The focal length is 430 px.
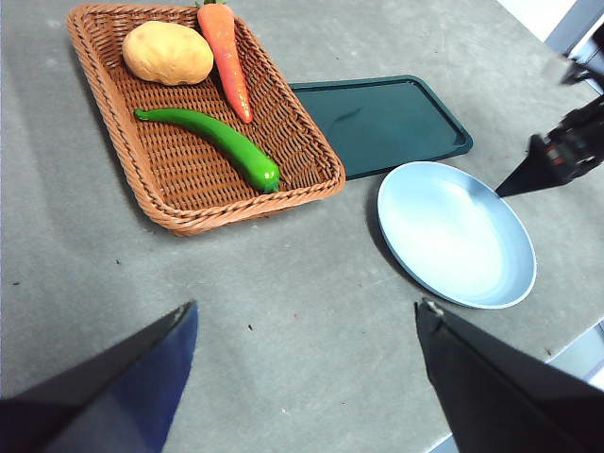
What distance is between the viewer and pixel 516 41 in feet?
3.05

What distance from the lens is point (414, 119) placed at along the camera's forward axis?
625mm

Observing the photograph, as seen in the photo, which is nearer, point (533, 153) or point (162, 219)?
point (162, 219)

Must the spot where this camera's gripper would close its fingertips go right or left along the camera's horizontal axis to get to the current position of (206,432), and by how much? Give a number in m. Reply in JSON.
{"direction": "left", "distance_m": 0.074}

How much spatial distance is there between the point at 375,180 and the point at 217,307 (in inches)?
10.16

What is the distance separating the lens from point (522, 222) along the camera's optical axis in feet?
1.89

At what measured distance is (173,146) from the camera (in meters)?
0.44

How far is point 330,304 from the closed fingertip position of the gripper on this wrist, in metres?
0.28

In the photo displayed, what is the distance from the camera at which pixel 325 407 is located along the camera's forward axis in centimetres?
34.7

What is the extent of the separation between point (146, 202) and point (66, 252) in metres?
0.08

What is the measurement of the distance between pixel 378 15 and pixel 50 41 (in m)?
0.55

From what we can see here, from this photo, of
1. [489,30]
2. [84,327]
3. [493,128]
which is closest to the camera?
[84,327]

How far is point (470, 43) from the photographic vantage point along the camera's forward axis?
84.9cm

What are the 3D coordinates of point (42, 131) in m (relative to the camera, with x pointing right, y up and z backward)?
(-0.252, 0.091, -0.409)

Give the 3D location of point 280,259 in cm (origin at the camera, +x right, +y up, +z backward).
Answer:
(-2.7, -3.1, -41.5)

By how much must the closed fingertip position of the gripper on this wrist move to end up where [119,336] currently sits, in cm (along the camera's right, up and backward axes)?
(-14.3, -5.6, -19.4)

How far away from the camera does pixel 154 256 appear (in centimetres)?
37.3

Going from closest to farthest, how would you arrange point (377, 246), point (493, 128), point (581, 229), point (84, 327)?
point (84, 327) < point (377, 246) < point (581, 229) < point (493, 128)

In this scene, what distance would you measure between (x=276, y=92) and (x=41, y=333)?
0.32 metres

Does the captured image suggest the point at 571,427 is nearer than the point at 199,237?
Yes

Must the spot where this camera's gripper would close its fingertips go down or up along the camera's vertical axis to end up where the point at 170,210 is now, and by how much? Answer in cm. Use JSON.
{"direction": "up", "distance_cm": 3.9}

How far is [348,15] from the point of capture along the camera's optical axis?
751 mm

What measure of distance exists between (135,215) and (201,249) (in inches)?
2.62

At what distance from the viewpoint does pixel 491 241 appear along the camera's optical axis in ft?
1.73

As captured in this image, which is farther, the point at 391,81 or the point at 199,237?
the point at 391,81

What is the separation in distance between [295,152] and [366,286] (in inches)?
6.23

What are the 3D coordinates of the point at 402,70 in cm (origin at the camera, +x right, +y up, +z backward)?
(15.3, 25.6, -70.2)
